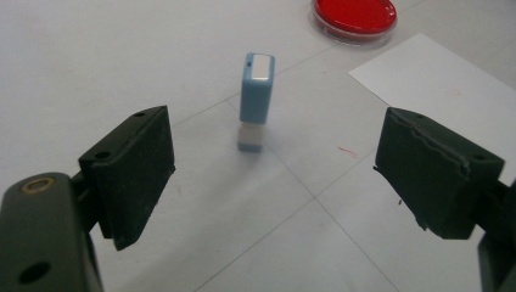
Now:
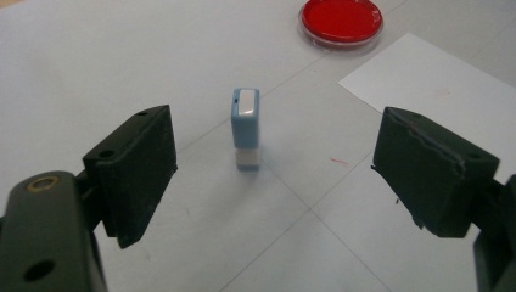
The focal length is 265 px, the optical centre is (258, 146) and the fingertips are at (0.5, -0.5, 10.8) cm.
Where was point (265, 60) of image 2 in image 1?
[275, 43]
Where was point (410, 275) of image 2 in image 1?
[417, 275]
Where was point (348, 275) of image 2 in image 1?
[353, 271]
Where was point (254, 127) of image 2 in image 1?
[267, 97]
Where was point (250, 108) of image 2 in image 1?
[264, 75]
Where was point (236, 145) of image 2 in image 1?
[242, 118]
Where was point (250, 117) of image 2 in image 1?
[265, 83]
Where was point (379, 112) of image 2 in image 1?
[389, 106]
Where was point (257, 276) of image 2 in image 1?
[253, 266]
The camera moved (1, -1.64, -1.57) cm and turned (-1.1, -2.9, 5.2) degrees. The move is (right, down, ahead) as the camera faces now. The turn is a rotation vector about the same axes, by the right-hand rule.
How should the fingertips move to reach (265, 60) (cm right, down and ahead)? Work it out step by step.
In image 1: (275, 43)
Lens distortion: small
Without the rotation = (275, 43) rotated by (1.1, 2.9, -5.2) degrees = (279, 35)
Disparity in y = 35 − 60 = -25 px
Pixels from centre = 35 − 146 = -111 px
Depth = (focal length × move down − pixels from centre × move ahead) / disparity = (265 × (-1.64) − (-111) × (-1.57)) / (-25) = (-434.6 − 174.27) / (-25) = -608.87 / (-25) = 24.4 cm
Right of the camera = (x − centre x) × depth / focal length = (265 − 258) × 24.4 / 265 = 0.6 cm
Down from the camera = (y − centre y) × depth / focal length = (60 − 146) × 24.4 / 265 = -7.9 cm
From the fingertips = (right, down, depth) − fingertips = (0.6, -7.9, 24.4) − (0.5, -0.5, 10.8) = (0.1, -7.4, 13.6) cm
Would the fingertips close on that exact spot? no
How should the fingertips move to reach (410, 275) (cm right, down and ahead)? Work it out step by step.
In image 1: (417, 275)
Lens distortion: small
Without the rotation = (417, 275) rotated by (1.1, 2.9, -5.2) degrees = (446, 257)
Disparity in x = 446 − 410 = 36 px
Pixels from centre = 446 − 258 = 188 px
Depth = (focal length × move right − pixels from centre × move ahead) / disparity = (265 × 1 − 188 × (-1.57)) / 36 = (265 − (-295.16)) / 36 = 560.16 / 36 = 15.6 cm
Right of the camera ≈ 9.1 cm
Down from the camera ≈ 7.7 cm
From the fingertips = (right, down, depth) − fingertips = (9.1, 7.7, 15.6) − (0.5, -0.5, 10.8) = (8.6, 8.2, 4.8) cm
Would the fingertips close on that exact spot? no
